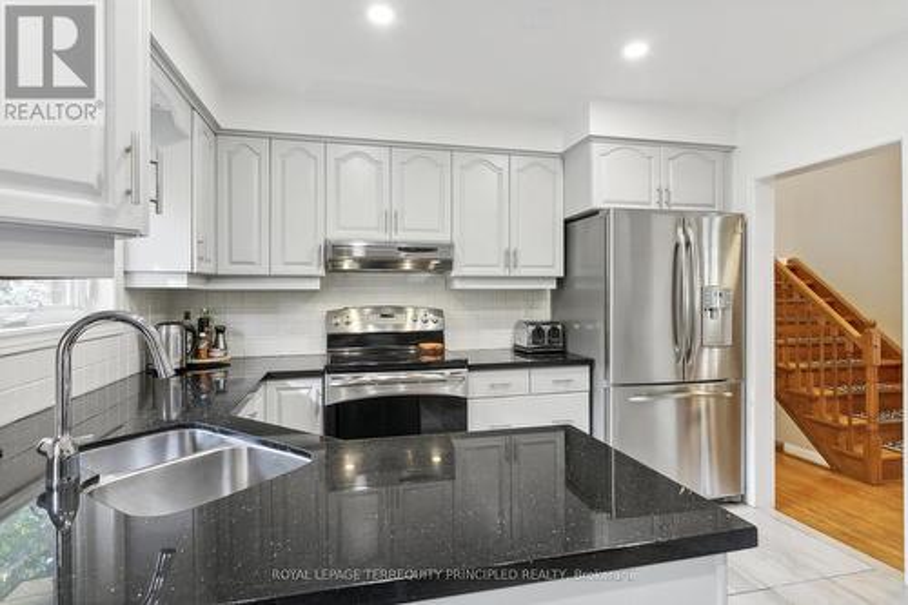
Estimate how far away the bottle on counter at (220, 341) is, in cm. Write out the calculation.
Edges: (219, 324), (218, 358)
True size: about 19.5 cm
Apparent size = sqrt((219 - 218)^2 + (358 - 324)^2) = 34 px
Focal length: about 520 px
Distance from the camera = focal length * true size / apparent size = 520 * 19.5 / 34 = 298.2 cm
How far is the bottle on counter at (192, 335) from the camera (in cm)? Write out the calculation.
Edges: (187, 310), (194, 358)
True size: about 26.3 cm
Apparent size = sqrt((194 - 187)^2 + (358 - 310)^2) = 49 px
Distance from the camera = focal length * true size / apparent size = 520 * 26.3 / 49 = 279.1 cm
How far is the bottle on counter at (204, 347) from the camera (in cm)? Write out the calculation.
Edges: (203, 331), (202, 360)
True size: about 15.8 cm
Apparent size = sqrt((203 - 202)^2 + (360 - 331)^2) = 29 px
Distance from the camera = focal length * true size / apparent size = 520 * 15.8 / 29 = 283.3 cm
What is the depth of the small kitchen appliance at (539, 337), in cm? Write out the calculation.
Edges: (512, 337), (566, 337)
True size: about 34.6 cm
Apparent size = 566 - 512 = 54 px
Distance from the camera = focal length * true size / apparent size = 520 * 34.6 / 54 = 333.2 cm
